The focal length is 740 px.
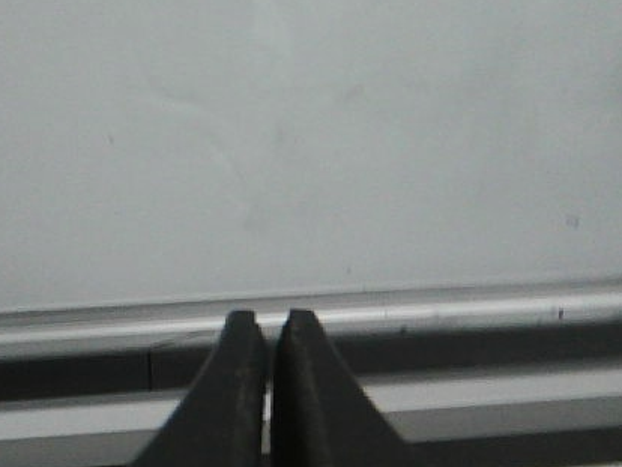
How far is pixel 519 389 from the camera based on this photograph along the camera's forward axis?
321 mm

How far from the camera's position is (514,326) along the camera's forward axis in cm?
30.2

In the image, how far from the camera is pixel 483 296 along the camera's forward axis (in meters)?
0.293

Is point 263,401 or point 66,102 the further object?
point 66,102

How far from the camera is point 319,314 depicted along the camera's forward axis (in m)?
0.281

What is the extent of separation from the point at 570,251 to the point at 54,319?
0.192m

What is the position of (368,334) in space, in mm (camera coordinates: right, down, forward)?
(22, 38, 292)

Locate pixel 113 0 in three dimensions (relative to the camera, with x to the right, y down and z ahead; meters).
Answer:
(-0.058, -0.069, 0.211)

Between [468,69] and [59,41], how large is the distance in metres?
0.130

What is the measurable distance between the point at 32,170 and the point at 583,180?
0.192 metres

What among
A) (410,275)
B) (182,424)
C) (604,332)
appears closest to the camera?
(182,424)

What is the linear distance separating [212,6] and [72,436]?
0.174 m

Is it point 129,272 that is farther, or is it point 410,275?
point 410,275

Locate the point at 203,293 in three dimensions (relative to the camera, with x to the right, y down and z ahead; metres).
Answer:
(-0.039, 0.022, 0.272)

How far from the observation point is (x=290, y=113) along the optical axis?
0.240 metres

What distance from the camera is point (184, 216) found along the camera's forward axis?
0.832 feet

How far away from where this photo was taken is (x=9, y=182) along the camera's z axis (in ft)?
0.774

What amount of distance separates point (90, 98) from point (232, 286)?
8.7 cm

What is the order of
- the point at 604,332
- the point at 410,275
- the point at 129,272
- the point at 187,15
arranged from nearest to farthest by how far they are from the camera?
the point at 187,15 → the point at 129,272 → the point at 410,275 → the point at 604,332

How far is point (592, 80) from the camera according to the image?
9.96 inches

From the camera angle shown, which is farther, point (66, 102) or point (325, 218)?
point (325, 218)

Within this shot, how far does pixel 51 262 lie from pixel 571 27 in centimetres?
19.1

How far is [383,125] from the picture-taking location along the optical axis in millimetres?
248
